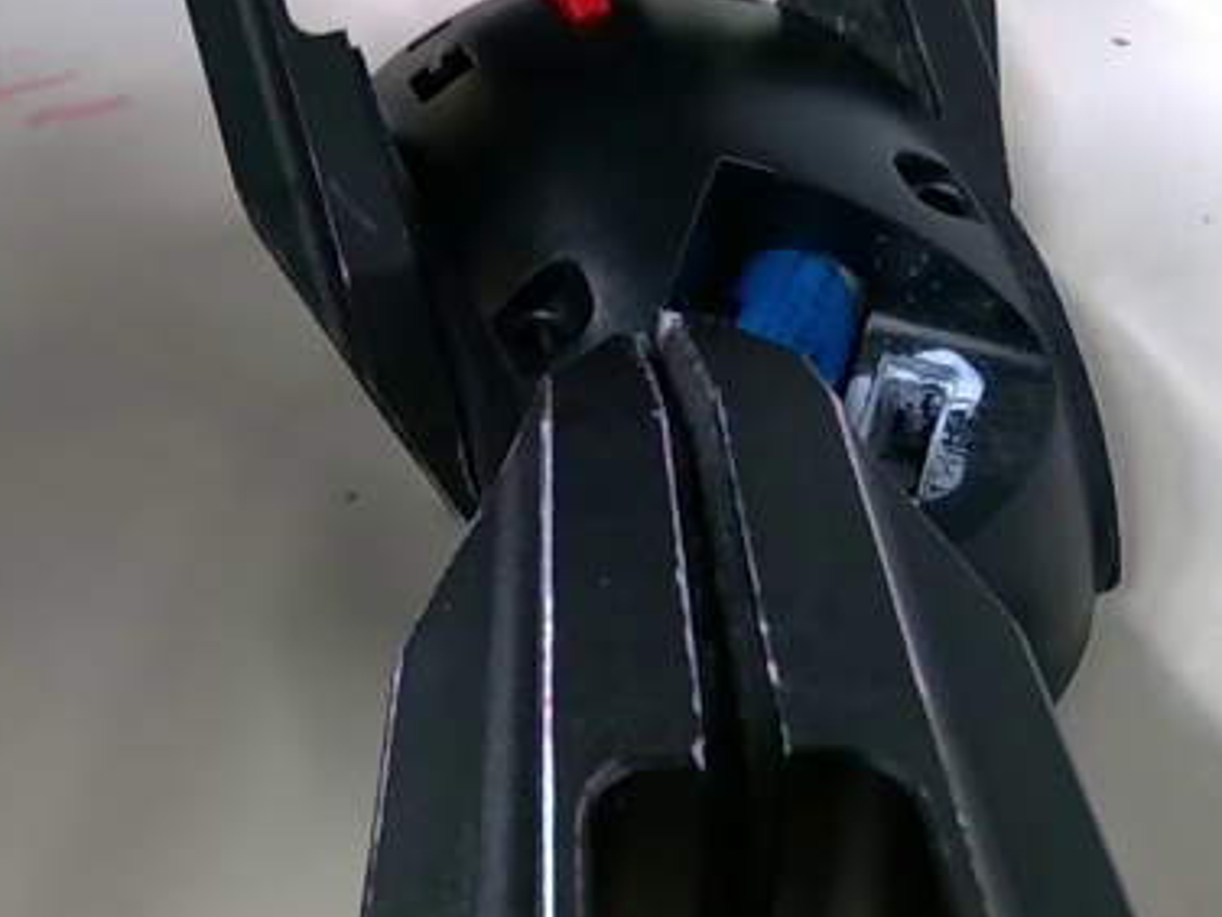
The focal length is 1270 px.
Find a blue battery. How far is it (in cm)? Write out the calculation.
Location: (797, 300)
Endpoints: (748, 268), (857, 339)
Span in the image = sqrt((857 - 748)**2 + (339 - 268)**2) = 130 px
Physical span ~ 1.3 cm
Depth = focal length * physical span / span in the image = 1270 * 1.3 / 130 = 12.7 cm
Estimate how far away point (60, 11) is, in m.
0.21
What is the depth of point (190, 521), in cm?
13.7
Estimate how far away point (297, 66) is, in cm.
13.3
